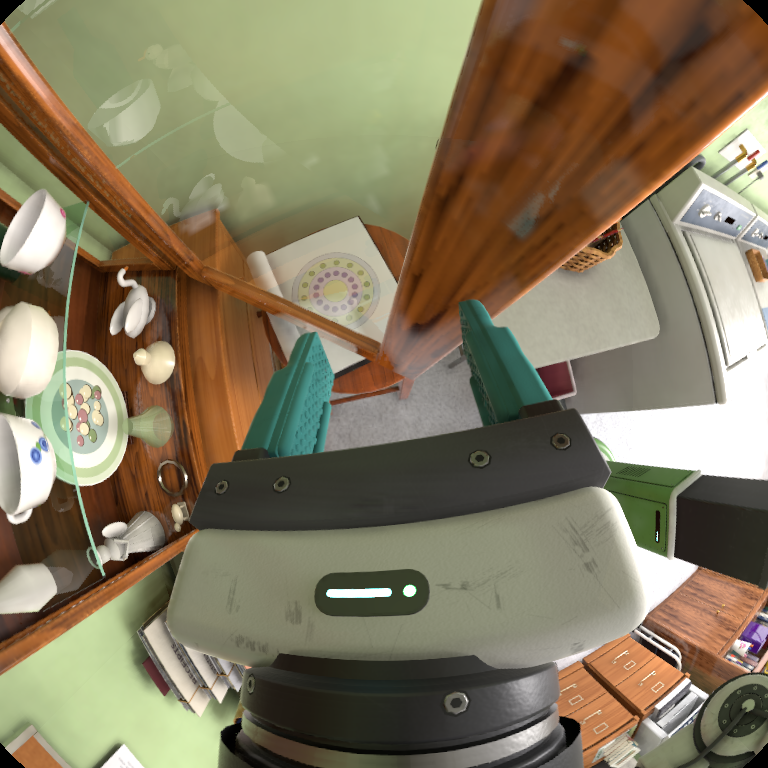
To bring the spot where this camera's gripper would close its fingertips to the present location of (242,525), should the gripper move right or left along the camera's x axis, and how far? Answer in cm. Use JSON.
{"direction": "left", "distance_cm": 3.5}

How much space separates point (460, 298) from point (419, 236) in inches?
2.25

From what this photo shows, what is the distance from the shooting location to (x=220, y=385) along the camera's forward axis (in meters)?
0.512

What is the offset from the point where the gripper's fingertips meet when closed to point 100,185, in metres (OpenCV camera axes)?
(-0.338, -0.213, 0.060)

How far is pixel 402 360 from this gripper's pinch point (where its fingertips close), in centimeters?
27.5

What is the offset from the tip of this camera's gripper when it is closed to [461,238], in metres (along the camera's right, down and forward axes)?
(0.033, -0.048, -0.015)

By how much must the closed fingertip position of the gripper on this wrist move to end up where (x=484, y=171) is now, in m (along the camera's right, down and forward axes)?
(0.032, -0.055, -0.060)

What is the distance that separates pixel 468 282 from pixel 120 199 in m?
0.405

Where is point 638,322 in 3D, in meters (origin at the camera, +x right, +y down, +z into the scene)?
(0.761, -0.184, 0.721)

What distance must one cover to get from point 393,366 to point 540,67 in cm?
44.9

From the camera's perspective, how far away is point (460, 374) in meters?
1.422

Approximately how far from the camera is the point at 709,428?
154.0cm

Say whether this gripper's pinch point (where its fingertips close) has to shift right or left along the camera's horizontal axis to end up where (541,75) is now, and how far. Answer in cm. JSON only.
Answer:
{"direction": "right", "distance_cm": 3.7}

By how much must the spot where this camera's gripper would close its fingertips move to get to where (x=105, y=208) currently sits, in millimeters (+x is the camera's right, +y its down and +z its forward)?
(-389, -222, 116)

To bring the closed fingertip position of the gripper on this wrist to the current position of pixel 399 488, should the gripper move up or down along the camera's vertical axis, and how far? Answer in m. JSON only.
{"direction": "down", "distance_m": 0.041}

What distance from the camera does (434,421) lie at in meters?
1.389

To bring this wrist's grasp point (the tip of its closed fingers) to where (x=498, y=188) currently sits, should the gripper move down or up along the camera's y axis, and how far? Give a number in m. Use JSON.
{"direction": "up", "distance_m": 0.051}

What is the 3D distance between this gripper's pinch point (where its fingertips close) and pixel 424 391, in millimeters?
1262

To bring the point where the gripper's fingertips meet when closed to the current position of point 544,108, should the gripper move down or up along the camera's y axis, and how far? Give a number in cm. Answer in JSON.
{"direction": "up", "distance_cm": 5.6}

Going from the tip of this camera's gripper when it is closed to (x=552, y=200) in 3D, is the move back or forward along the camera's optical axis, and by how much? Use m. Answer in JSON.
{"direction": "back", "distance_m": 0.063}
